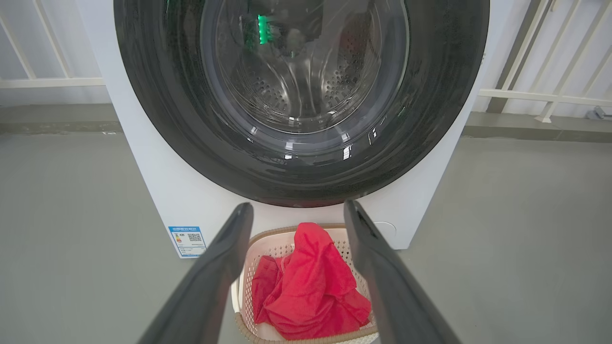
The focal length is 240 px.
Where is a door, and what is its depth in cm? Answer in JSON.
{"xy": [301, 95], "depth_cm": 38.2}
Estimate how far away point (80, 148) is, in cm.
89.7
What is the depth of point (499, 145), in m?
1.179
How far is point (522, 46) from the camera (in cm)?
109.2
